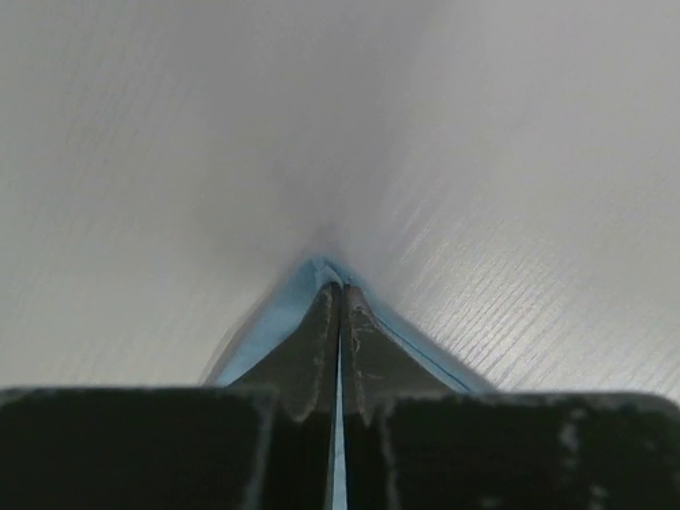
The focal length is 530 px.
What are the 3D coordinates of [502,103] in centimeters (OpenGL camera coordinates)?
(4.3, 4.0, -13.3)

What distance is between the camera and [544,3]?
0.125m

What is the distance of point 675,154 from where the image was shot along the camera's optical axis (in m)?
0.134

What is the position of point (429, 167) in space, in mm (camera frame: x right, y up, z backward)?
(24, 24, -140)

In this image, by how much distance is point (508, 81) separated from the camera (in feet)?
0.432

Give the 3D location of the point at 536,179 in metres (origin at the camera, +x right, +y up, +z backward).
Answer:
(0.053, 0.021, -0.139)

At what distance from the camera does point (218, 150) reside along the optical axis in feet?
0.469

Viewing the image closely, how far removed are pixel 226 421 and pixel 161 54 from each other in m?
0.129

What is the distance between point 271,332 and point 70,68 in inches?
3.64

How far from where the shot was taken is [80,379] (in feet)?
0.551

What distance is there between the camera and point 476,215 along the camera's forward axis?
0.143m

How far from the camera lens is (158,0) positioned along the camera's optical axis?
5.18 inches

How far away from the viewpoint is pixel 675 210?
0.455 feet

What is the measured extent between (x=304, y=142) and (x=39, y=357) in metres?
0.111

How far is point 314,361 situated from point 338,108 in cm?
7.4

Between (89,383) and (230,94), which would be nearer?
(230,94)

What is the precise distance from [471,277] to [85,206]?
0.114 metres

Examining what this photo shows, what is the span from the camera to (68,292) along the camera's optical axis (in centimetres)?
16.0

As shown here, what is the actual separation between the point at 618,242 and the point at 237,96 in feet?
0.370

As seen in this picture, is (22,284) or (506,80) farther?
(22,284)
